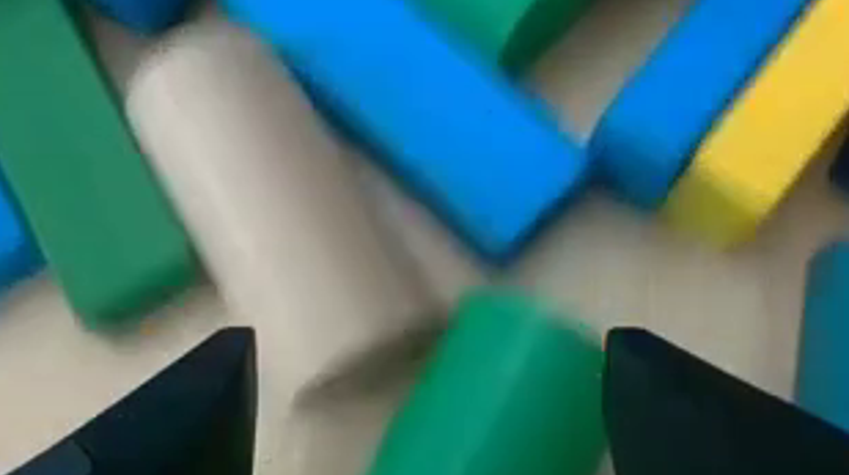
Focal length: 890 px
**If you cut the photo vertically between the green bar at (105, 223) and the cream cylinder at (306, 259), would the cream cylinder at (306, 259) be on the left-hand piece?**
no

**If you sort the blue bar at (465, 138) and the green bar at (105, 223) by negative x ascending, which is at index 0, the green bar at (105, 223) or the blue bar at (465, 138)?**
the blue bar

**In a Ken Burns effect going from the cream cylinder at (306, 259) to the blue bar at (465, 138), does the view drift left or right?**
right

